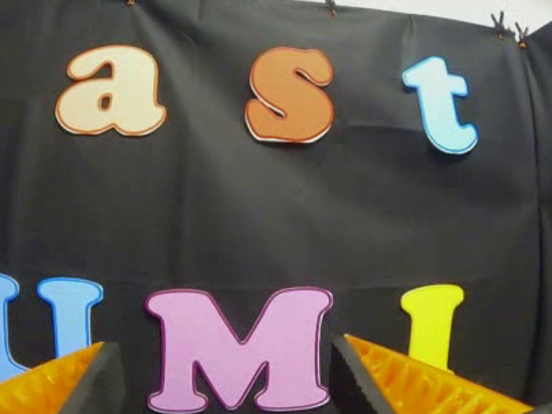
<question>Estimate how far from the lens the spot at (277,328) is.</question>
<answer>approx. 766 mm</answer>
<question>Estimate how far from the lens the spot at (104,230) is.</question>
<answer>approx. 734 mm</answer>
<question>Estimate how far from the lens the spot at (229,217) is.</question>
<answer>approx. 780 mm</answer>
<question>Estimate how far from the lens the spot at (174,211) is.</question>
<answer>approx. 762 mm</answer>
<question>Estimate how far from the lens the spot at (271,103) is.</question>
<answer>approx. 827 mm</answer>
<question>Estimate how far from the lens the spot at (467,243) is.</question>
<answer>approx. 865 mm</answer>
